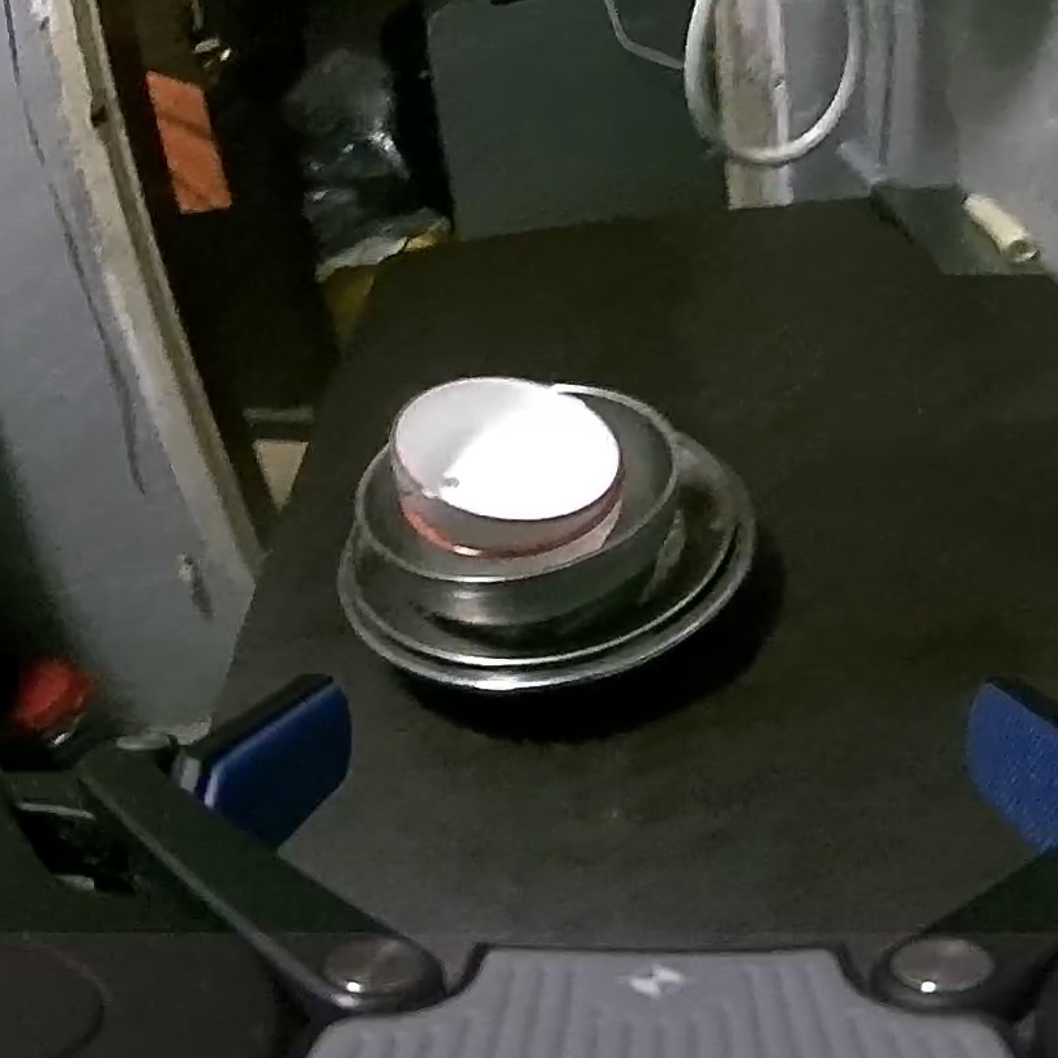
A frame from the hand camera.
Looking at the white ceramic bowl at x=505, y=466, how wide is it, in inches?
That'd be about 3.4 inches.
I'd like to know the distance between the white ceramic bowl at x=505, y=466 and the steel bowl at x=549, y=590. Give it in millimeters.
~51 millimeters
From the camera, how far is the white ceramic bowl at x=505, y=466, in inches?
Depth: 14.1 inches.
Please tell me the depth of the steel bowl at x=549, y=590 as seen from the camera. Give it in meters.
0.336 meters from the camera.
